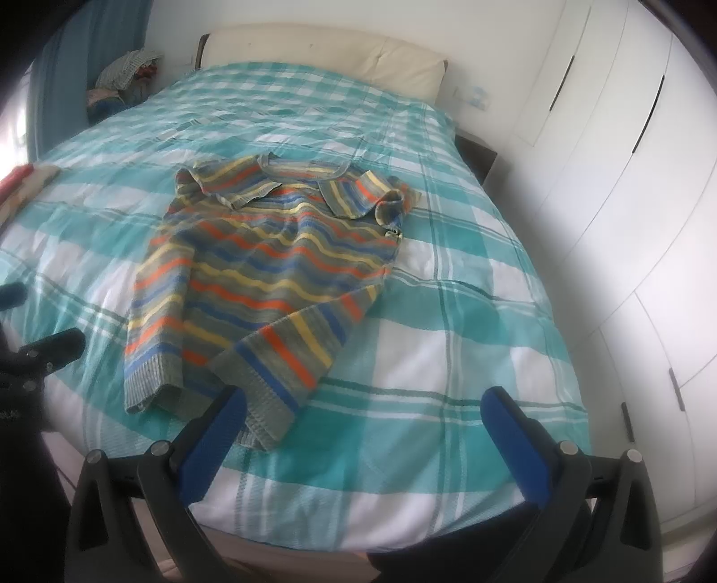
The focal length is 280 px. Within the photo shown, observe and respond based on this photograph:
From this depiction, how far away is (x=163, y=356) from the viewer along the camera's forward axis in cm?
18.0

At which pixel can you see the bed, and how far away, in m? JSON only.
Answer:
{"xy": [448, 359], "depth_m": 0.281}

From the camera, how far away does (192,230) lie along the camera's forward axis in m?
0.29

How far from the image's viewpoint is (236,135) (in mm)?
559

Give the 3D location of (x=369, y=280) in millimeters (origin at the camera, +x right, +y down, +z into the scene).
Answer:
(9, -33, 324)

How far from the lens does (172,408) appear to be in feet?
0.61

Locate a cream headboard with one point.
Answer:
[314,45]

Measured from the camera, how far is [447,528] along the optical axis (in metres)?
0.18

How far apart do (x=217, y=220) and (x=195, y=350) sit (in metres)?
0.18

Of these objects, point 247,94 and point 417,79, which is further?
point 417,79

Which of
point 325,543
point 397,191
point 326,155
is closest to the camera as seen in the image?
point 325,543

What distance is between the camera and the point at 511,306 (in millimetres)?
364

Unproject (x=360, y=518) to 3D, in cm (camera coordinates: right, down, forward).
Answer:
(-0.1, 17.1, 18.0)

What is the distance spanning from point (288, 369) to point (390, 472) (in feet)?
0.41

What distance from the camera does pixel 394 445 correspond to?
8.55 inches

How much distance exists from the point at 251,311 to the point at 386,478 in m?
0.20

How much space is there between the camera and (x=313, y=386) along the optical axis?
23.4 cm

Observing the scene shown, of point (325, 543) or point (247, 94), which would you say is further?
point (247, 94)

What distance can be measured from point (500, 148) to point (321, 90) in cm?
136.8
